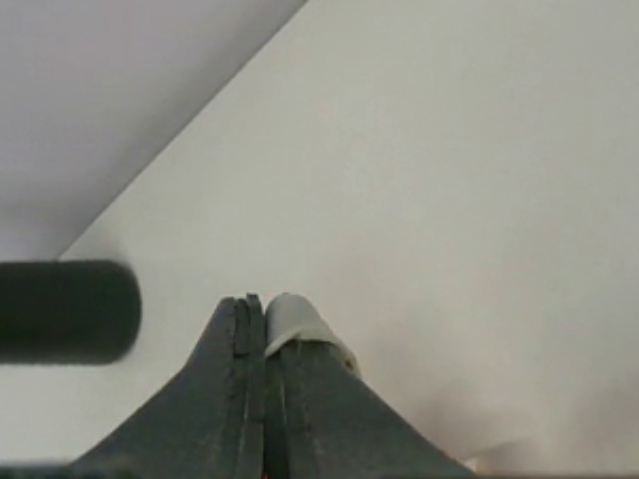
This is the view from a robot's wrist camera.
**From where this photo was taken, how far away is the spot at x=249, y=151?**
The spot at x=249, y=151 sits about 65.5 cm away.

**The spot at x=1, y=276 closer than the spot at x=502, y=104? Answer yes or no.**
No.

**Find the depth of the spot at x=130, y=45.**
It's about 61.7 cm away.

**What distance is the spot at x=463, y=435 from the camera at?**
The depth is 48.7 cm.

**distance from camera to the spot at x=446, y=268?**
The spot at x=446, y=268 sits about 50.1 cm away.

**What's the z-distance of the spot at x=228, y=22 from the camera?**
Roughly 62.8 cm.

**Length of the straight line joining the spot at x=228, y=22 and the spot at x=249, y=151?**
It's about 10.3 cm.

